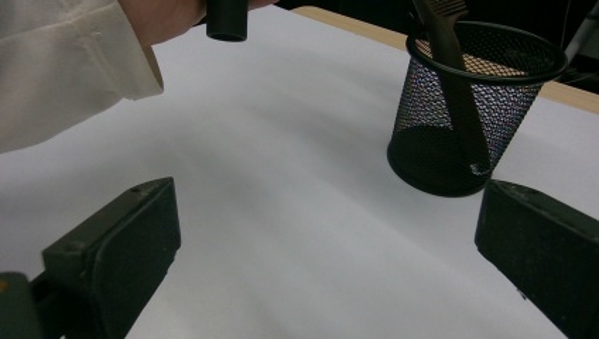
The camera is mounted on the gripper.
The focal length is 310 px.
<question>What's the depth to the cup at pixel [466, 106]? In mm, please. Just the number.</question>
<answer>177</answer>
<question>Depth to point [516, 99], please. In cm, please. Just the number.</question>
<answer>17</answer>
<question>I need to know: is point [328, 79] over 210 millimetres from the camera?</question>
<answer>Yes</answer>
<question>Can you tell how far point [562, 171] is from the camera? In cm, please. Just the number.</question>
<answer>24</answer>
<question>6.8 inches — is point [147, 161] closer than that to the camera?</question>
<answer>No</answer>
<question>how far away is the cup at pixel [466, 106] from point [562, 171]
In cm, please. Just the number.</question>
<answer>14</answer>
